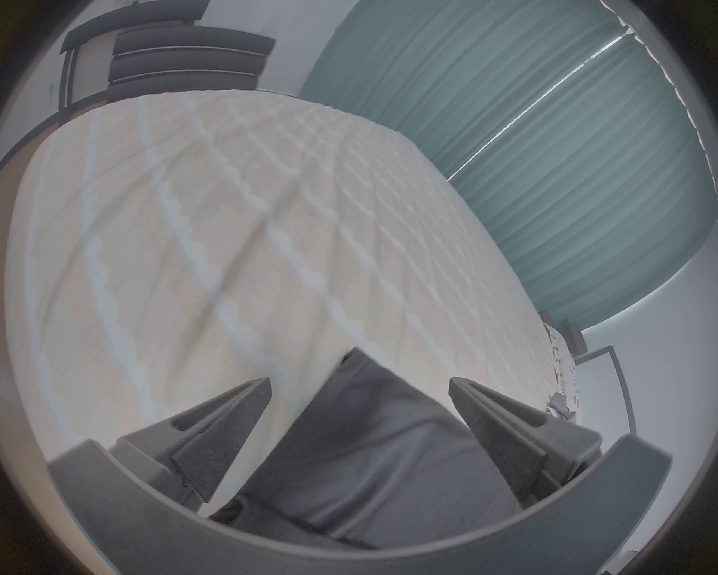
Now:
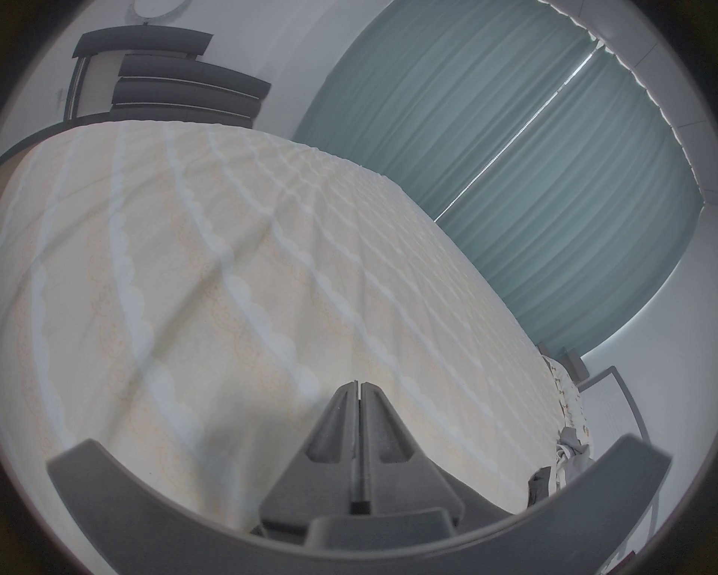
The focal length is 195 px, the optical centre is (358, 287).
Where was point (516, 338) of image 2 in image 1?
[518, 302]
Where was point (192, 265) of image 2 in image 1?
[241, 220]
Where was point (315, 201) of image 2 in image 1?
[333, 161]
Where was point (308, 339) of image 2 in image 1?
[336, 277]
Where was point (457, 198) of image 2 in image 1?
[473, 158]
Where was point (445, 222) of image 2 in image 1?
[460, 181]
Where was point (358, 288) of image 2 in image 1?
[374, 239]
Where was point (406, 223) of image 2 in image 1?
[419, 182]
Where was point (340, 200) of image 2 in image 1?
[355, 159]
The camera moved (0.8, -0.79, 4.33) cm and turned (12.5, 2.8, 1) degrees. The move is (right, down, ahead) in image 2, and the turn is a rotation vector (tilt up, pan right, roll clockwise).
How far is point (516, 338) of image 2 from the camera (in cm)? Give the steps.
In image 1: (518, 302)
Lens distortion: too large to triangulate
Depth by eye ≈ 64.3 cm
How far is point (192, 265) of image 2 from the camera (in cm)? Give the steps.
In image 1: (241, 220)
Lens distortion: too large to triangulate
Depth by eye ≈ 11.9 cm
